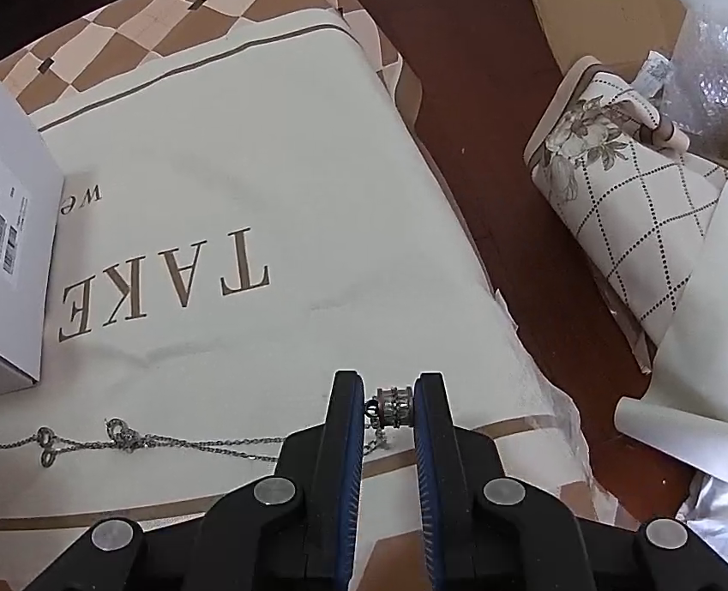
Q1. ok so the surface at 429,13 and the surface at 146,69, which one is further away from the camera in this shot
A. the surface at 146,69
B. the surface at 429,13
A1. B. the surface at 429,13

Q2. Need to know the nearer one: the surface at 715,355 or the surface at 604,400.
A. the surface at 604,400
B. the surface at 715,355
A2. B. the surface at 715,355

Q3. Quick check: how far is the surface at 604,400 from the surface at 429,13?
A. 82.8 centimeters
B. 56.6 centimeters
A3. A. 82.8 centimeters

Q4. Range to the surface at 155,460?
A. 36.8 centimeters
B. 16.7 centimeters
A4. B. 16.7 centimeters

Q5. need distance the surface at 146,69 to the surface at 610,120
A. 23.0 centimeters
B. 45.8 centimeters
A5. B. 45.8 centimeters

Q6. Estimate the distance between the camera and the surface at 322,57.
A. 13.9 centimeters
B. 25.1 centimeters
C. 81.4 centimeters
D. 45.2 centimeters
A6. B. 25.1 centimeters

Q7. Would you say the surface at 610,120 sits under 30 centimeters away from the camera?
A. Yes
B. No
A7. B. No

